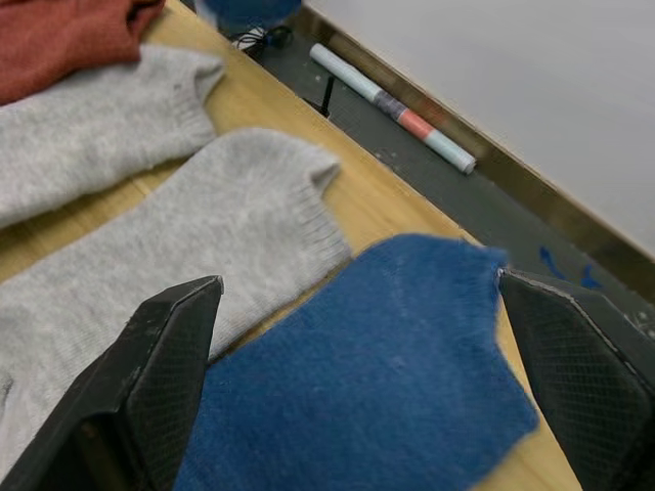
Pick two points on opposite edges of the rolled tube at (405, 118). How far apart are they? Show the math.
Real size ≈ 56.9 cm
Opposite edges: (311, 47), (473, 169)
Size in the image = √((473 - 311)² + (169 - 47)²) = 203 px
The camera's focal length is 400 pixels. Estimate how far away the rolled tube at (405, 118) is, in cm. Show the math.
Depth = focal length · real size / size in the image = 400 · 56.9 / 203 = 112.1 cm
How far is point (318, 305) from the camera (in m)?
0.173
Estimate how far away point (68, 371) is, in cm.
14.3
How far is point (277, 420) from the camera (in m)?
0.146
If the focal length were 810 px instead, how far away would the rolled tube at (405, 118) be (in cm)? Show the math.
Depth = focal length · real size / size in the image = 810 · 56.9 / 203 = 227.0 cm
